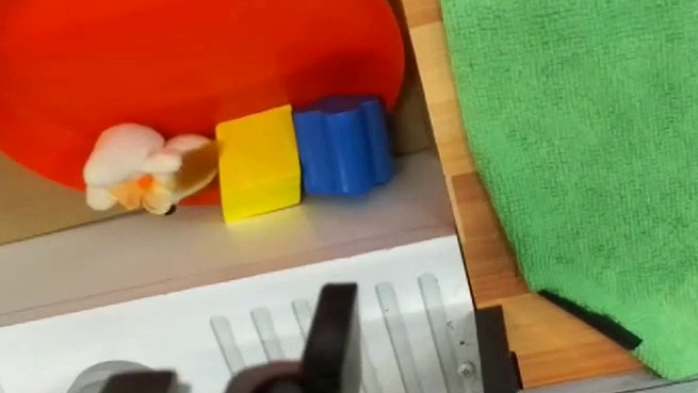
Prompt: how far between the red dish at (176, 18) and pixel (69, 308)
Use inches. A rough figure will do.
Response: ~5 inches

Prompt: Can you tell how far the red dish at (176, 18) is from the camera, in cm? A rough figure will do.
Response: Around 35 centimetres.

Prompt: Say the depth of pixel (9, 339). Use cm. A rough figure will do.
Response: Depth: 37 centimetres.

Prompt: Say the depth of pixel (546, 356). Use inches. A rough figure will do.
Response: Maybe 14 inches.

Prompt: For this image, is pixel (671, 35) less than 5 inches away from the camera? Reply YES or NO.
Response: NO

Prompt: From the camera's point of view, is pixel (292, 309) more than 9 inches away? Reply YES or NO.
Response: YES

